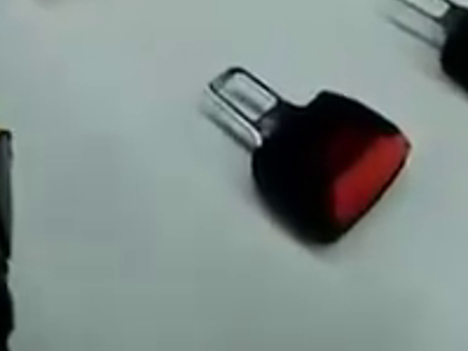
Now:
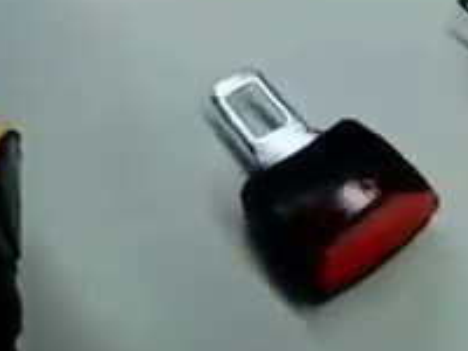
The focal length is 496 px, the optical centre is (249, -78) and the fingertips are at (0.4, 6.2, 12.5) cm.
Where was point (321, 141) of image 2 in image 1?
[306, 113]
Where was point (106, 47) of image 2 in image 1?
[100, 67]
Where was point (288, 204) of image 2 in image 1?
[293, 162]
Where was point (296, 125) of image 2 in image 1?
[280, 105]
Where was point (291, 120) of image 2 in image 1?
[276, 102]
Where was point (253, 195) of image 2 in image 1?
[261, 165]
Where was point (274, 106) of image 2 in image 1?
[261, 93]
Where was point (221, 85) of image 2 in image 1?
[212, 84]
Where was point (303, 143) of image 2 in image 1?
[291, 118]
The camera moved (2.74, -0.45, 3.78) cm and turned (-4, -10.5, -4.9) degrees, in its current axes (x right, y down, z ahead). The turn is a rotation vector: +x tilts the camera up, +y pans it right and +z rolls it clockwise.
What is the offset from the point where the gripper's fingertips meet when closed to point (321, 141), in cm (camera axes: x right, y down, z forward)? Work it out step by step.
In image 1: (306, 113)
Lens distortion: large, but it mostly cancels out here
With the camera's turn undone = (306, 113) rotated by (4, 10.5, 4.9) degrees = (383, 88)
Shift in x = 383 - 321 = 62 px
Pixels from centre = 383 - 249 = 134 px
Depth = (focal length × move right - pixels from centre × move ahead) / shift = (496 × 2.74 - 134 × 3.78) / 62 = (1359.04 - 506.52) / 62 = 852.52 / 62 = 13.8 cm
Right of the camera ≈ 2.2 cm
Down from the camera ≈ 6.6 cm
From the fingertips = (right, down, depth) - fingertips = (2.2, 6.6, 13.8) - (0.4, 6.2, 12.5) = (1.8, 0.4, 1.3) cm
Between the fingers? maybe
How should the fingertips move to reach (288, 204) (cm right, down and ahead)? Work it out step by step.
In image 1: (293, 162)
Lens distortion: large, but it mostly cancels out here
With the camera's turn undone = (293, 162) rotated by (4, 10.5, 4.9) degrees = (365, 134)
Shift in x = 365 - 288 = 77 px
Pixels from centre = 365 - 249 = 116 px
Depth = (focal length × move right - pixels from centre × move ahead) / shift = (496 × 2.74 - 116 × 3.78) / 77 = (1359.04 - 438.48) / 77 = 920.56 / 77 = 12.0 cm
Right of the camera ≈ 1.1 cm
Down from the camera ≈ 7.7 cm
From the fingertips = (right, down, depth) - fingertips = (1.1, 7.7, 12.0) - (0.4, 6.2, 12.5) = (0.7, 1.5, -0.5) cm
Between the fingers? maybe
